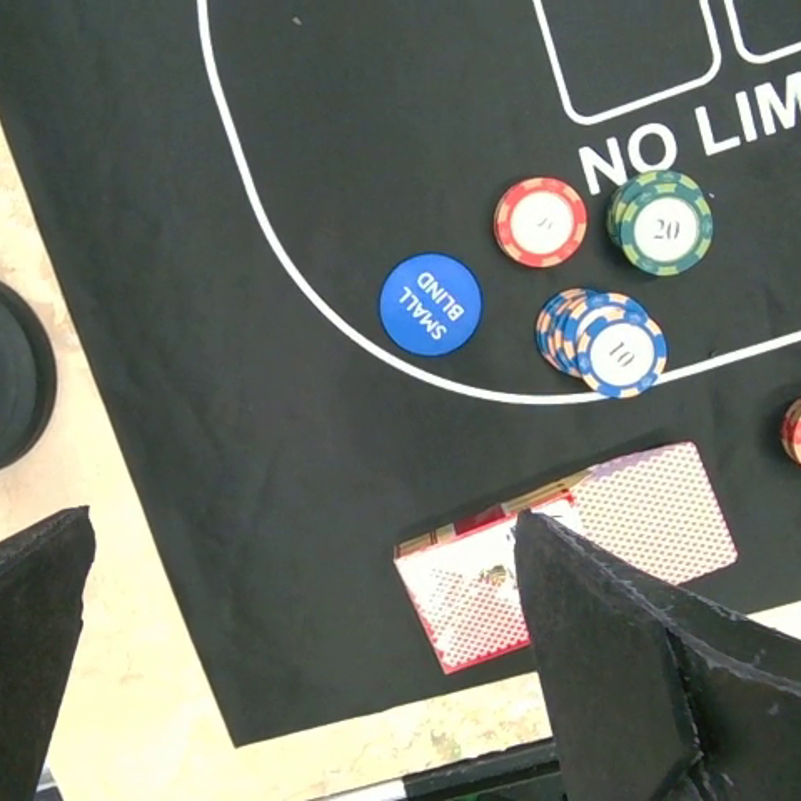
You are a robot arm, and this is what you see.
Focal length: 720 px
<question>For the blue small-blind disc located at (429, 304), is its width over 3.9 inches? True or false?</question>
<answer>False</answer>
